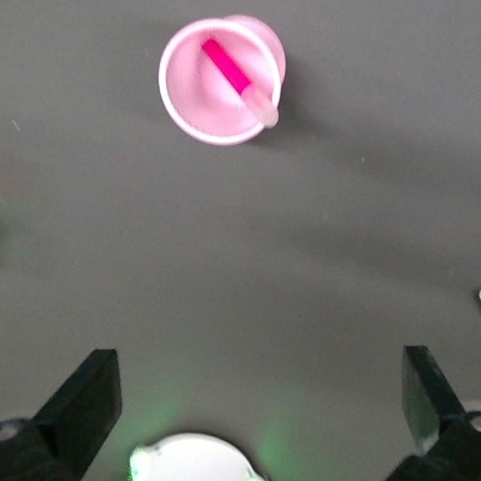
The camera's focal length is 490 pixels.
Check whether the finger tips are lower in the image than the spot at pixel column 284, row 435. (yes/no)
No.
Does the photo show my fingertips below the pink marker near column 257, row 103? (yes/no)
Yes.
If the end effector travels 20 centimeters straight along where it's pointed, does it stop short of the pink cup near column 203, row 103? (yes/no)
Yes
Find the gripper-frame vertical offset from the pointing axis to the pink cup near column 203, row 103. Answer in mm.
It's 120 millimeters up.
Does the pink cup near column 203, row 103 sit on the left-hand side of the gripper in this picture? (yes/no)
Yes
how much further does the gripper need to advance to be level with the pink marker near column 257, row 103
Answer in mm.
Looks like 203 millimeters.
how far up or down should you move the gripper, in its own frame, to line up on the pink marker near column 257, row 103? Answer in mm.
Go 114 millimeters up.
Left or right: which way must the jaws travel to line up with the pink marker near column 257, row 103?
The answer is left.
